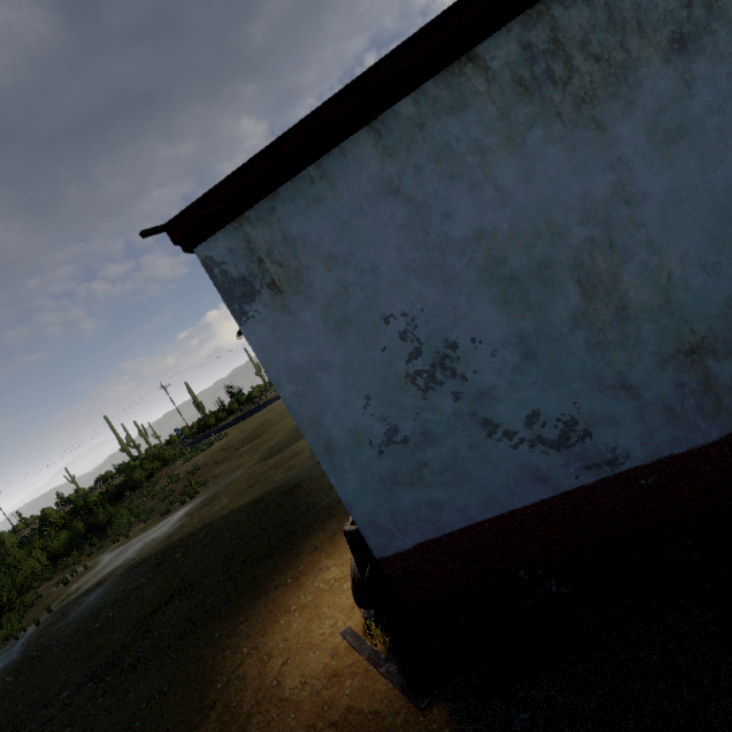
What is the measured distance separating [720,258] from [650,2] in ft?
5.28

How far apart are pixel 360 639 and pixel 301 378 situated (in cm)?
281

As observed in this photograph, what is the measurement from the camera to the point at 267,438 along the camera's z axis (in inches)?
924

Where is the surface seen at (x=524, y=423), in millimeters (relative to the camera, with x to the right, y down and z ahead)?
(1244, 456, 3372)

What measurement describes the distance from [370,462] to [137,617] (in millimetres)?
8485

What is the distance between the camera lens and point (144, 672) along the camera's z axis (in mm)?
6408

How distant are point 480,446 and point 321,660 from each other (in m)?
2.90

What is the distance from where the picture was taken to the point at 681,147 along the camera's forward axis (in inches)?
110

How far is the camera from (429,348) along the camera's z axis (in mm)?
3390

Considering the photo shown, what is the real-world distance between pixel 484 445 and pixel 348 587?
123 inches

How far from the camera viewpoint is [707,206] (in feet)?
9.28

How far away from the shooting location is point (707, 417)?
10.2ft

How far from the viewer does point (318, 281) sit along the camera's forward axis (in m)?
3.44

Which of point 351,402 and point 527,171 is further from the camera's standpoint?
point 351,402

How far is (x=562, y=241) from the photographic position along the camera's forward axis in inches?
120

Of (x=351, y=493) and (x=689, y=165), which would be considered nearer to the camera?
(x=689, y=165)

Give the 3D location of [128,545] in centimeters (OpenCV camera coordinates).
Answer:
(-984, 746, 1743)

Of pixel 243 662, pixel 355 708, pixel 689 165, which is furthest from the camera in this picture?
pixel 243 662

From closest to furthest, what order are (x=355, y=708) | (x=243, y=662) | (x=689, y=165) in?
(x=689, y=165)
(x=355, y=708)
(x=243, y=662)

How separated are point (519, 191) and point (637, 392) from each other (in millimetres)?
1685

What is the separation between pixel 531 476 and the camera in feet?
11.3

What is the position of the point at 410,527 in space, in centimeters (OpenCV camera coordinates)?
(39, 144, 378)
